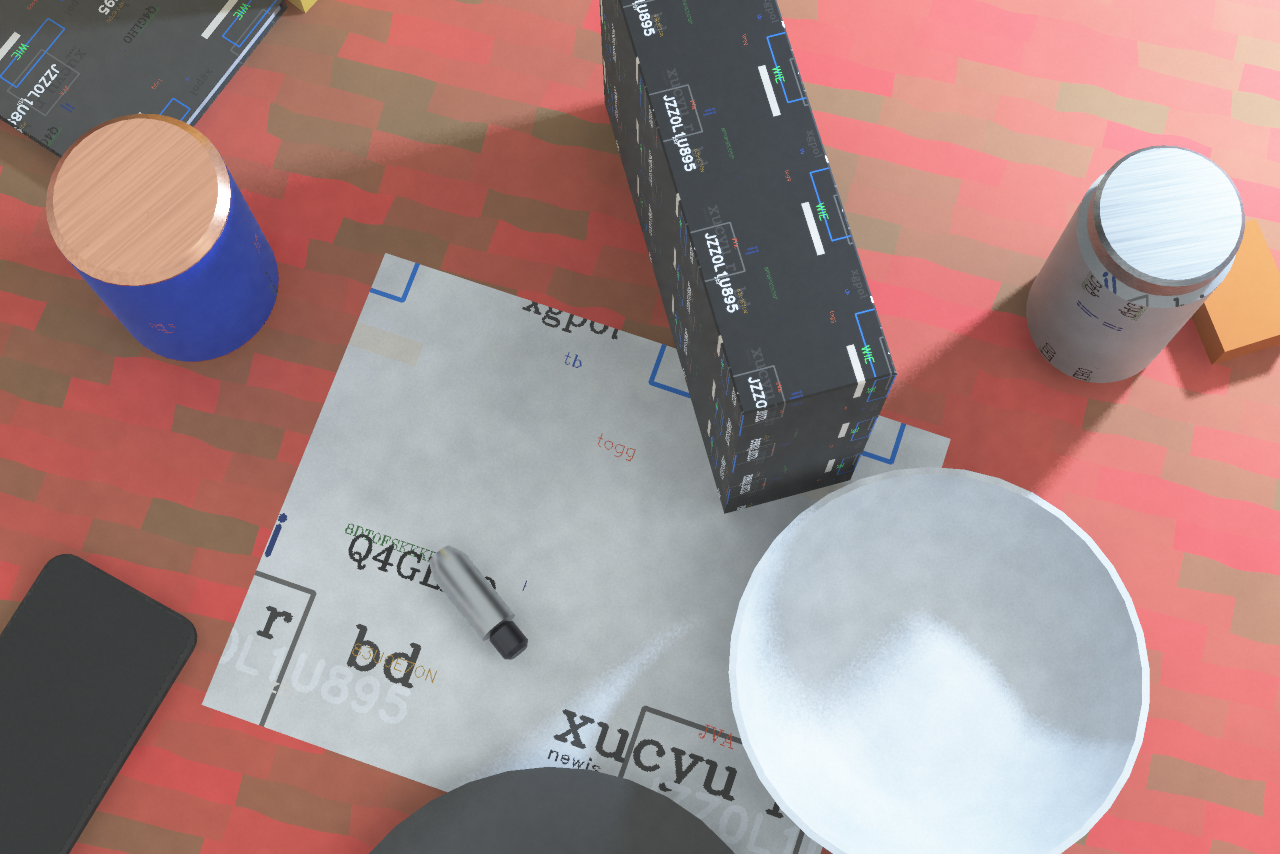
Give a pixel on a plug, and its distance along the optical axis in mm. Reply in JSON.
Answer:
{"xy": [477, 601], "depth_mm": 796}

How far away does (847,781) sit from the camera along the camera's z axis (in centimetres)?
78.4

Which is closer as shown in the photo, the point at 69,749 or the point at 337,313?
the point at 69,749

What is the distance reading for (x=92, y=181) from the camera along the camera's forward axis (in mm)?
748

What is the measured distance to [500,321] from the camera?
33.37 inches

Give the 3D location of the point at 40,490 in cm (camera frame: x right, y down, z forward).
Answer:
(-26.5, 2.8, 82.8)

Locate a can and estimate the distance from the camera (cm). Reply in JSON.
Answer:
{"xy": [163, 236], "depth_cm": 74.2}

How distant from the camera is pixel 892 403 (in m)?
0.837

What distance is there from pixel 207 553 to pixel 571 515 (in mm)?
160

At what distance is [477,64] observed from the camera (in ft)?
2.893

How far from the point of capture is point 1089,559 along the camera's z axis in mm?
778

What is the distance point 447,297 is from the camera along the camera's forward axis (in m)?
0.851

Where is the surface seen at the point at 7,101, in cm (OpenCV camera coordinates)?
(-29.3, -15.1, 86.7)

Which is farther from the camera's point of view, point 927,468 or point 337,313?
point 337,313

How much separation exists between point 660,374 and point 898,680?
171 mm

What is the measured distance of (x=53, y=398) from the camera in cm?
83.9

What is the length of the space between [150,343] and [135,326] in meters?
0.023

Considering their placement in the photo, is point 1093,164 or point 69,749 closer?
point 69,749
